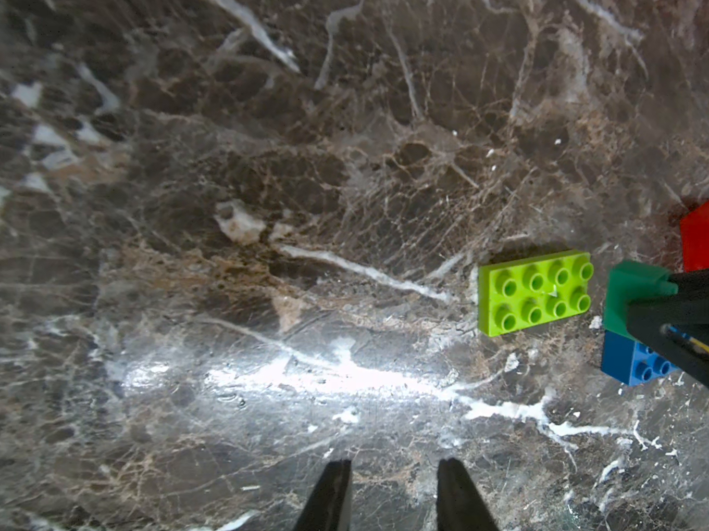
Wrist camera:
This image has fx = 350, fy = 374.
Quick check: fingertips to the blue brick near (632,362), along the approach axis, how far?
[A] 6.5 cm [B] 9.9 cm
B

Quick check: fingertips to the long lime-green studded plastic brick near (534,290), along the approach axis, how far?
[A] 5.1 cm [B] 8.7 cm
B

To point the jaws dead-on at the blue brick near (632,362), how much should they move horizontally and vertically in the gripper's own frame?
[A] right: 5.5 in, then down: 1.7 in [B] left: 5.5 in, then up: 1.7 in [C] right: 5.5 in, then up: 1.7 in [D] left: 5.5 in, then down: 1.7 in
A

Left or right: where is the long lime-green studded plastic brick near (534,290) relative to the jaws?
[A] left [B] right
B

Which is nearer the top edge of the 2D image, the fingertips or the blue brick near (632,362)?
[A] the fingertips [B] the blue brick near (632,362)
B

